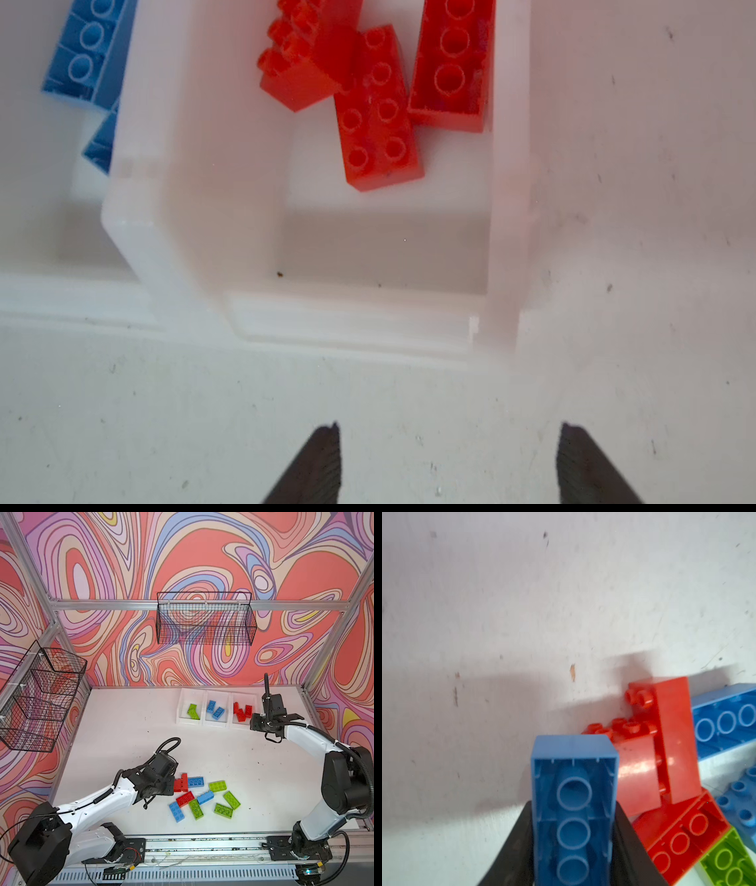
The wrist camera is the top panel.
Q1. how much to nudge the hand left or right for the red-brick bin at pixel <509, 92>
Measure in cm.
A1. Right: 2.1 centimeters.

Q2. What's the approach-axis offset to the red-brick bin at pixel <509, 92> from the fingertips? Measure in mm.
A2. 65 millimeters.

